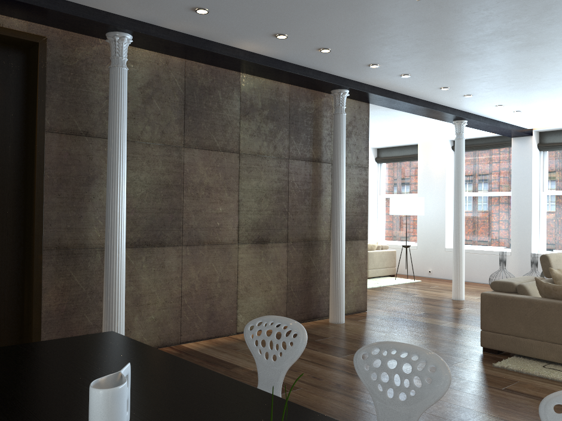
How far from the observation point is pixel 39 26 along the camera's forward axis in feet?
14.5

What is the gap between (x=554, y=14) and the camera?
4341 mm

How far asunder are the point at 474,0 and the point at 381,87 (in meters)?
2.80

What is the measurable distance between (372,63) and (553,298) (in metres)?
2.98

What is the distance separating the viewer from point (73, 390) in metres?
1.78

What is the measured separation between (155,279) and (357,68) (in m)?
3.20

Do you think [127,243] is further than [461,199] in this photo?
No

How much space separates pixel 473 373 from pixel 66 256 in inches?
144

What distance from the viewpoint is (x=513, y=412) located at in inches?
144

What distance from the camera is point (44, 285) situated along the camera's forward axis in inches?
175

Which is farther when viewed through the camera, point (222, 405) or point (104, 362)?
point (104, 362)

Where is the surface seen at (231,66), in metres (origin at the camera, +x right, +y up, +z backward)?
(-0.52, 1.53, -5.59)

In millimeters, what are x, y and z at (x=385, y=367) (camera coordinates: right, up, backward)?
(403, -608, -2063)

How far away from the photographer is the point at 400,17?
14.6 feet

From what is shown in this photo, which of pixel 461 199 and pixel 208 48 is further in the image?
pixel 461 199

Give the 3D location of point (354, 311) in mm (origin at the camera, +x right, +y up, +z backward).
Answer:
(1001, -1370, -7221)

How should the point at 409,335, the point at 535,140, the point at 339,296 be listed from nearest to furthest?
the point at 409,335 → the point at 339,296 → the point at 535,140

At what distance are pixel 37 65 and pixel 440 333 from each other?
4.98m

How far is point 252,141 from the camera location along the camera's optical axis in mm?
5983

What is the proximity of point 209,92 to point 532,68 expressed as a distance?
3.57 meters

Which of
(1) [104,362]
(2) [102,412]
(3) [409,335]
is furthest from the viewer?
(3) [409,335]

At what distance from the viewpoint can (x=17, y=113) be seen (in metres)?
4.52

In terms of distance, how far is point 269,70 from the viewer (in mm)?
5742
